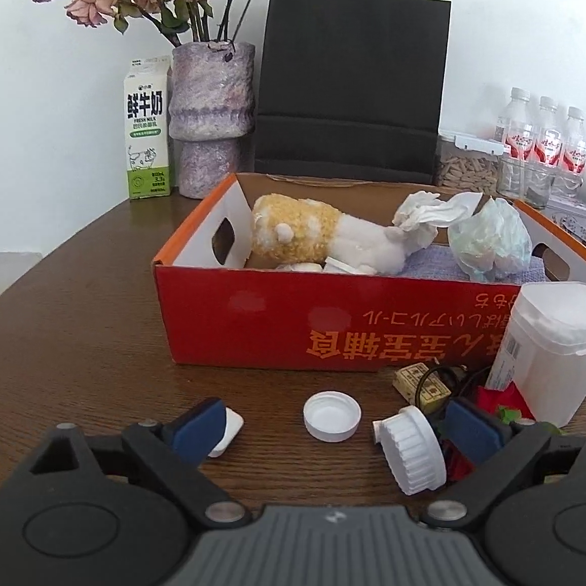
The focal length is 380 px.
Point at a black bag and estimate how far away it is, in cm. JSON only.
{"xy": [350, 80], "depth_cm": 45.0}
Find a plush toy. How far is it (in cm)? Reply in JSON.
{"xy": [300, 231], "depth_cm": 28.3}
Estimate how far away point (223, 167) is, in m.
0.52
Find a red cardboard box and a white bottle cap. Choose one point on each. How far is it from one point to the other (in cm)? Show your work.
Red cardboard box: at (259, 323), depth ≈ 21.0 cm
White bottle cap: at (333, 416), depth ≈ 19.5 cm
Gap in the image plane ≈ 6.4 cm
Depth gap = 21.0 - 19.5 = 1.5 cm
Distance = √(gap in the image plane² + depth gap²) = √(6.4² + 1.5²) = 6.6 cm
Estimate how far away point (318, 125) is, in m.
0.48
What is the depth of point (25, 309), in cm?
26.1
